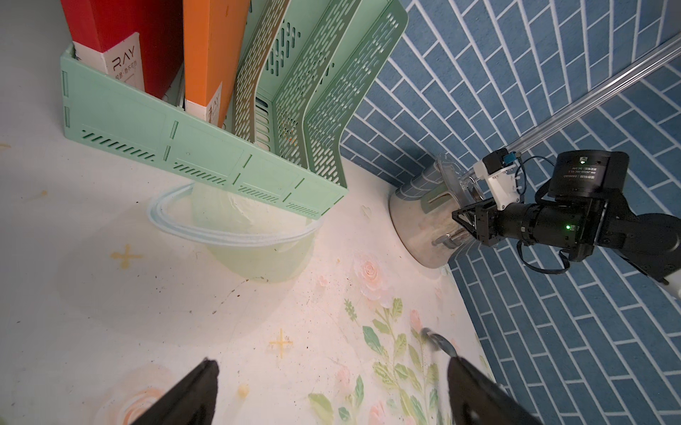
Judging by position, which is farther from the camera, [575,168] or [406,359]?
[406,359]

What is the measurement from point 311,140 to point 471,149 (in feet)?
1.738

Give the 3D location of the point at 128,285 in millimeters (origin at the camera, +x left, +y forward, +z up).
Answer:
(194, 226, -51)

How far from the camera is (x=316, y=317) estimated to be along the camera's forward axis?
0.350 m

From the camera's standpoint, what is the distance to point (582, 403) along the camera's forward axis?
569 mm

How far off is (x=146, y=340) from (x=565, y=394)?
888 mm

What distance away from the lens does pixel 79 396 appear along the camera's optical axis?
7.04 inches

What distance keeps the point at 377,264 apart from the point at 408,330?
0.136m

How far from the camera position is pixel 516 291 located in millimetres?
697

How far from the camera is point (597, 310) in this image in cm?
57.5

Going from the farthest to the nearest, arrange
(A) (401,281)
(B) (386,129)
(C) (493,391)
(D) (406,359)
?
(B) (386,129), (A) (401,281), (D) (406,359), (C) (493,391)

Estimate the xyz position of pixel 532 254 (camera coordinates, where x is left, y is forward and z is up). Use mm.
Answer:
(-572, 681, -72)

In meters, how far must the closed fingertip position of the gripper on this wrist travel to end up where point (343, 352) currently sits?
0.287

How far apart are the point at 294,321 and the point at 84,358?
19.9 centimetres

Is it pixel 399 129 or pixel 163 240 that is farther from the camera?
pixel 399 129

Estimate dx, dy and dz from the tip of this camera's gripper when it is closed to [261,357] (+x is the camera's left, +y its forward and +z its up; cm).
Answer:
(8.3, 18.2, -9.0)

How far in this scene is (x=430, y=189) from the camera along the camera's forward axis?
1.913 feet

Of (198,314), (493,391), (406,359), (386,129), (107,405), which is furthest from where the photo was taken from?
(386,129)

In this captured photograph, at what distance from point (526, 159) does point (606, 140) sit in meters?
0.158

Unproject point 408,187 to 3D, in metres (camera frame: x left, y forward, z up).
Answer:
(-0.205, 0.645, 0.100)

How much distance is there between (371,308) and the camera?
1.428ft

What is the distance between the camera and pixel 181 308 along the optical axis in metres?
0.246

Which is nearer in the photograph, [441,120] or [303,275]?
[303,275]

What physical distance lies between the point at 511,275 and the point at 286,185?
0.724 meters

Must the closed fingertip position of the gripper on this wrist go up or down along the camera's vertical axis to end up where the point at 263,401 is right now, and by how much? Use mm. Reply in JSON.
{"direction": "down", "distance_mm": 125}

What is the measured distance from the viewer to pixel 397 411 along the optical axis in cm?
37.2

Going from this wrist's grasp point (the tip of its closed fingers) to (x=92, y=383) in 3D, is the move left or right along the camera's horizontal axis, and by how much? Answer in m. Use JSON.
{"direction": "left", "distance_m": 0.188}
